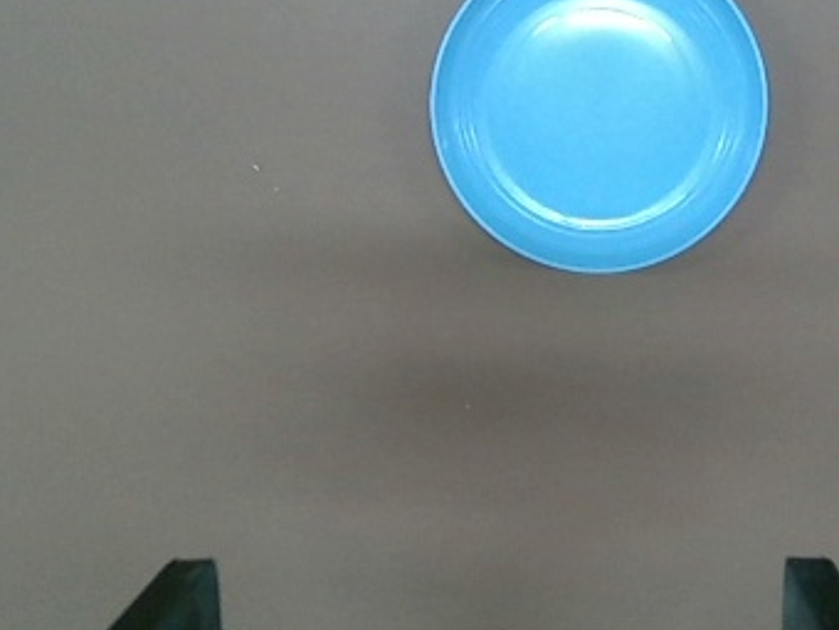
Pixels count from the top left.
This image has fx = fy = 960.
lateral correction for the blue plate near <598, 82> ... right
the blue plate near <598, 82> depth (m) ... 0.575
Wrist image vertical direction from the gripper axis for the blue plate near <598, 82> ... up
